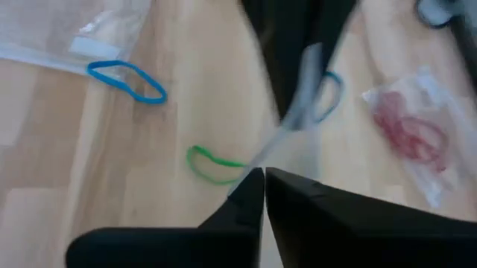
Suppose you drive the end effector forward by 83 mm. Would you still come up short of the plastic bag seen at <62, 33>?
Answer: yes
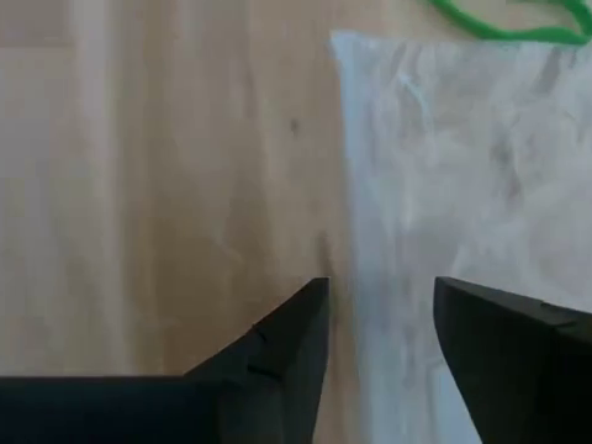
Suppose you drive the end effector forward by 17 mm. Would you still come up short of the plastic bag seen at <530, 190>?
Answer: yes
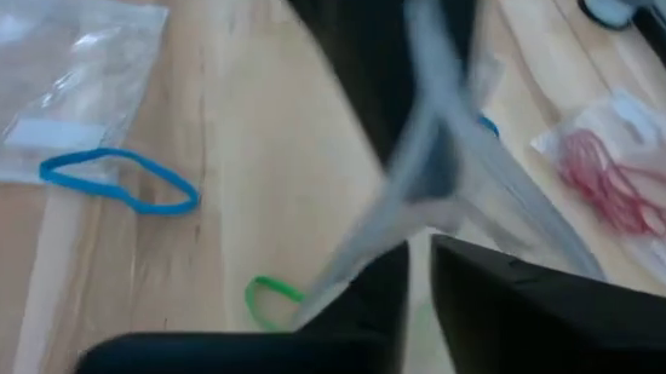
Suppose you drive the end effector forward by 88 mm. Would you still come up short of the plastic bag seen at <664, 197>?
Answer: yes
